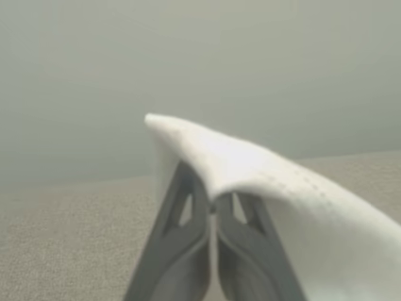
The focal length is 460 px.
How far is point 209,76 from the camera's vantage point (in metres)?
0.750

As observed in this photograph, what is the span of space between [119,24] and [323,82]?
0.348 meters

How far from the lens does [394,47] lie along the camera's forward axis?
0.759 m

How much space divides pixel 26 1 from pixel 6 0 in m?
0.028

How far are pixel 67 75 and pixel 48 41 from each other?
0.058 metres

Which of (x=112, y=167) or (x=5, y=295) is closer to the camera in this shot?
(x=5, y=295)

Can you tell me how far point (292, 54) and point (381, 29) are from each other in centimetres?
15.3

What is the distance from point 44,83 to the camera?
2.387 feet

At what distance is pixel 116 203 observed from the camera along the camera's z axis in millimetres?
436

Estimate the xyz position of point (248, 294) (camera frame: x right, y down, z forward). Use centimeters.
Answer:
(0.7, 2.2, 7.1)

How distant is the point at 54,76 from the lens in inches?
28.53

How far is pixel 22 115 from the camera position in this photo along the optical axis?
2.455 feet

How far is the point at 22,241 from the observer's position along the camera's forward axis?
0.390m

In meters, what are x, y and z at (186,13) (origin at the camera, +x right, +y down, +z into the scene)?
(-0.021, -0.209, 0.700)

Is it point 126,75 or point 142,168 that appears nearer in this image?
point 126,75

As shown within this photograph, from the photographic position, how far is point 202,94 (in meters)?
0.762

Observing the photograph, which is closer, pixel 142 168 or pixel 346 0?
pixel 346 0
